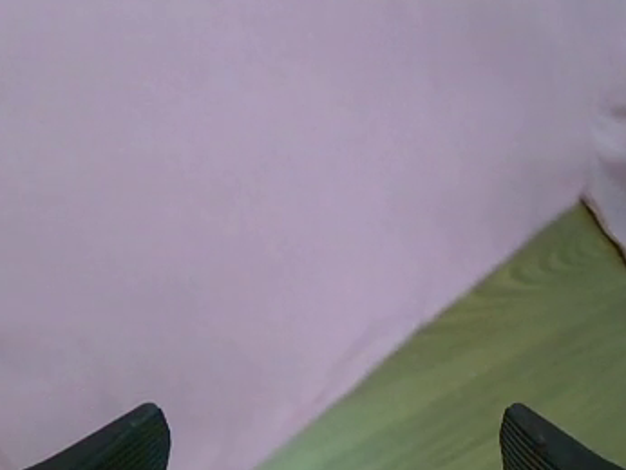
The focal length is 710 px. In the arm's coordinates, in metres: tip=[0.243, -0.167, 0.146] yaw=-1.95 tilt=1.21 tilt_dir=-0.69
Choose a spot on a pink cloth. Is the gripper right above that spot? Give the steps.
Pink cloth: pixel (176, 149)
Spot straight below the gripper: (106, 448)
Gap right in the image ≈ 0.017 m
Gap up in the image ≈ 0.119 m
Image right, in the arm's axes = (cos(yaw), sin(yaw)) = (cos(-1.95), sin(-1.95)) = (-0.370, -0.929)
Image up, in the arm's axes = (-sin(yaw), cos(yaw)) = (0.929, -0.370)
Move = gap right × image right + gap up × image up = 0.017 × (-0.370, -0.929) + 0.119 × (0.929, -0.370) = (0.104, -0.060) m
Goal = tip + move = (0.243, -0.167) + (0.104, -0.060) = (0.347, -0.227) m
Distance to move = √(0.104² + (-0.060)²) = 0.120 m
Lined up (within 0.02 m)? 0.120 ≥ 0.02, so no
